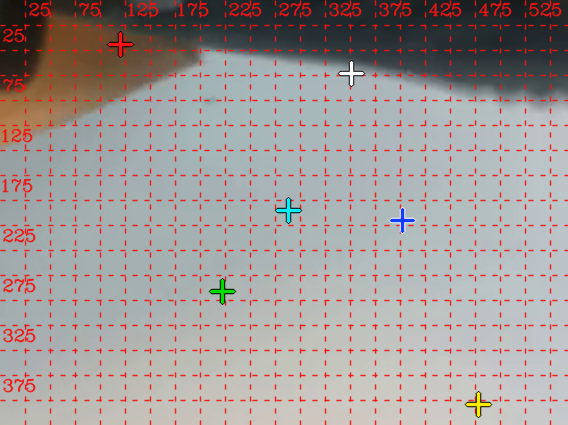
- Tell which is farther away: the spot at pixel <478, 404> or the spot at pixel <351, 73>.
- The spot at pixel <478, 404>.
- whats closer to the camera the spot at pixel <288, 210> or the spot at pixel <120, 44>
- The spot at pixel <120, 44>.
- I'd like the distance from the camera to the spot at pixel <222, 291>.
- 0.48 m.
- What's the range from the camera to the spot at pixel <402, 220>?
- 0.47 m.
